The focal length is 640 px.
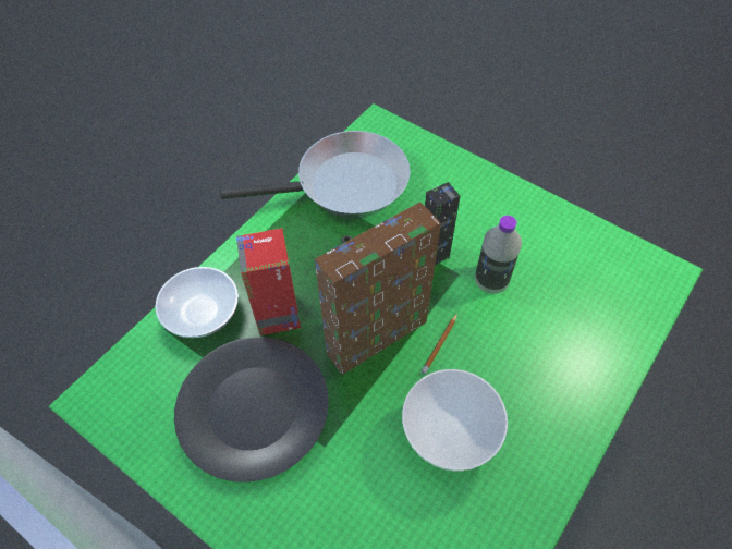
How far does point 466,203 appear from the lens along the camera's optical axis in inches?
54.56

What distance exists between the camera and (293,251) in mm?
1317

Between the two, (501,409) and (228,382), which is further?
(228,382)

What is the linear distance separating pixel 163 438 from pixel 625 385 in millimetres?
820

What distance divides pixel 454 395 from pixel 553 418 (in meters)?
0.177

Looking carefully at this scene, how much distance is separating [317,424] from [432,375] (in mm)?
214

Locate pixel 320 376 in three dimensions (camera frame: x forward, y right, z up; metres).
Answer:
(1.143, -0.081, -0.182)

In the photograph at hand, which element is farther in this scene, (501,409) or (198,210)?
(198,210)

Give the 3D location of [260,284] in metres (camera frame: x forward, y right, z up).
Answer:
(1.071, -0.175, -0.017)

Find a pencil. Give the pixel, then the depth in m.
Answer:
(438,345), 1.184 m

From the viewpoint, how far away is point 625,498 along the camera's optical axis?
1.813m

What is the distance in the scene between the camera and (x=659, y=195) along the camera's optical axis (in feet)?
8.000

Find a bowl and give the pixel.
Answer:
(196, 302)

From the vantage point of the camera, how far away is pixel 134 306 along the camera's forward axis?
2.181 meters

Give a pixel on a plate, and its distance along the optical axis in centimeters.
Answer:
(251, 410), 112.2 centimeters

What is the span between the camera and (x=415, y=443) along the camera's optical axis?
1.059 metres

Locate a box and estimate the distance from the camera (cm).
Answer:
(447, 214), 116.7 cm

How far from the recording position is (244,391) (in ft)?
3.746

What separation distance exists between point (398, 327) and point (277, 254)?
26.2 centimetres

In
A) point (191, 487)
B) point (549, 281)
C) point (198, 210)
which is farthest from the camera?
point (198, 210)

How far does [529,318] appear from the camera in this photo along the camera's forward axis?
1225 millimetres
